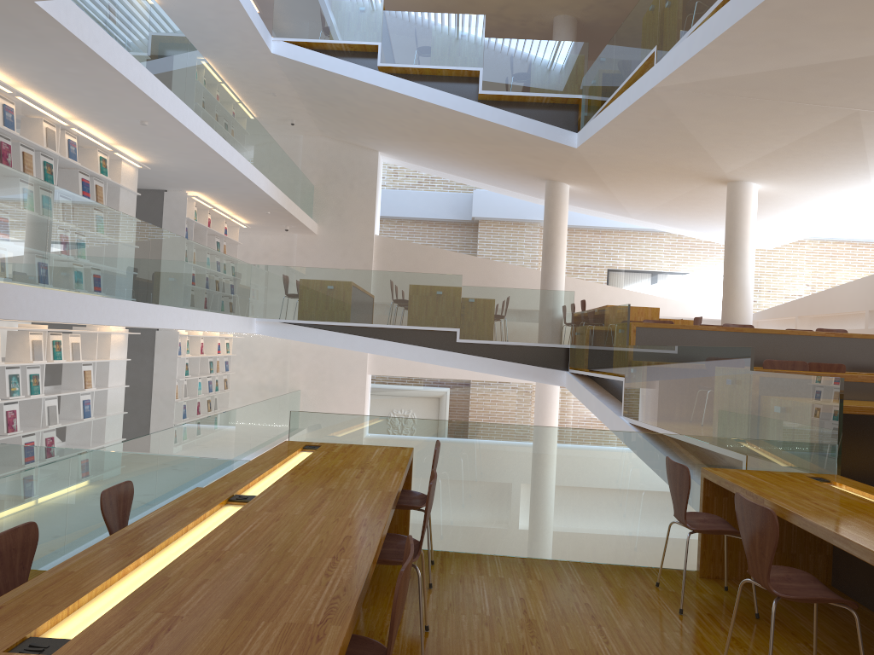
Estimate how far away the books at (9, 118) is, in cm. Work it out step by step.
Edges: (8, 104), (9, 129)
Actual size ≈ 21.5 cm
Apparent size = √((9 - 8)² + (129 - 104)²) = 25 px
Focal length ≈ 760 px
Depth = focal length · actual size / apparent size = 760 · 21.5 / 25 = 653.6 cm
